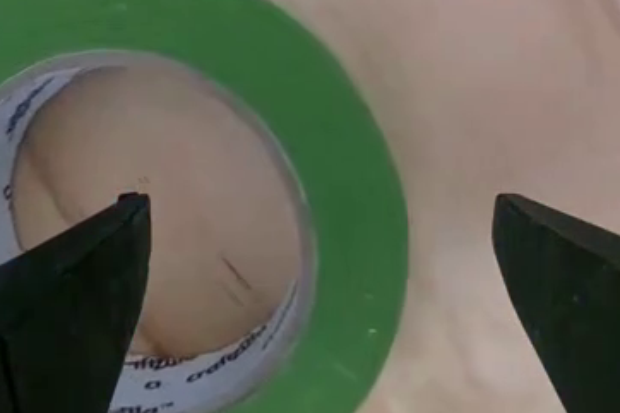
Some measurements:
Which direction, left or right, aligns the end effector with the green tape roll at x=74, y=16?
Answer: left
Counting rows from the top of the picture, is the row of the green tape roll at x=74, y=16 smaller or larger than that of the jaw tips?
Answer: smaller
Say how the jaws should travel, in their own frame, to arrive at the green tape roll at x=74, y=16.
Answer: left 4.9 cm, up 3.9 cm, forward 0.9 cm
